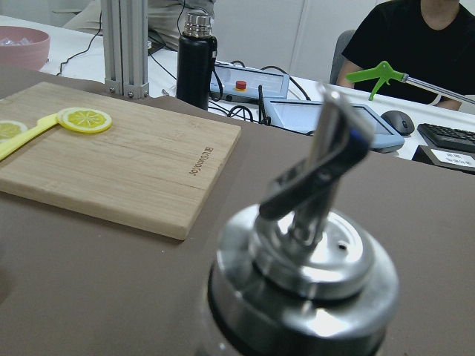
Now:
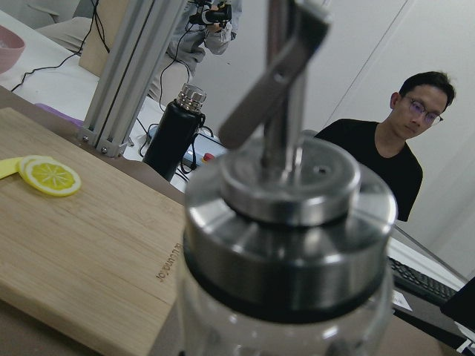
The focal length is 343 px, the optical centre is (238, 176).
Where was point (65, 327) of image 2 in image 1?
[118, 217]
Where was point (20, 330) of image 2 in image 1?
[84, 225]
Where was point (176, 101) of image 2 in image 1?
[184, 33]
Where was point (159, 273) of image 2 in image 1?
[191, 170]
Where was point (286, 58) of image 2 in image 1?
moved
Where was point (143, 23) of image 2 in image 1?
out of view
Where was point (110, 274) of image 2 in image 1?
[148, 177]
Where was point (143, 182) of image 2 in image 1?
[170, 110]
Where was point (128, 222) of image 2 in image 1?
[159, 140]
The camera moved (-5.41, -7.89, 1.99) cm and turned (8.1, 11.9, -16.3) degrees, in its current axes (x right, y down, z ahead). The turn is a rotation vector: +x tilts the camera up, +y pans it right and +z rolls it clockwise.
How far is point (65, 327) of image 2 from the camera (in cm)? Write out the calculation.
Same point in image 1: (118, 217)
Lens distortion: small
With the camera's turn undone = (118, 217) rotated by (-8.1, -11.9, 16.3) degrees = (12, 223)
Parallax in y = 223 - 327 = -104 px
Pixels from centre = 223 - 176 = 47 px
Depth = (focal length × move down - pixels from centre × move ahead) / parallax = (343 × (-7.89) - 47 × 1.99) / (-104) = (-2706.27 - 93.53) / (-104) = -2799.8 / (-104) = 26.9 cm
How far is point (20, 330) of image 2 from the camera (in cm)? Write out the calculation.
Same point in image 1: (84, 225)
Lens distortion: small
With the camera's turn undone = (84, 225) rotated by (-8.1, -11.9, 16.3) degrees = (-33, 221)
Parallax in y = 221 - 330 = -109 px
Pixels from centre = 221 - 176 = 45 px
Depth = (focal length × move down - pixels from centre × move ahead) / parallax = (343 × (-7.89) - 45 × 1.99) / (-109) = (-2706.27 - 89.55) / (-109) = -2795.82 / (-109) = 25.6 cm
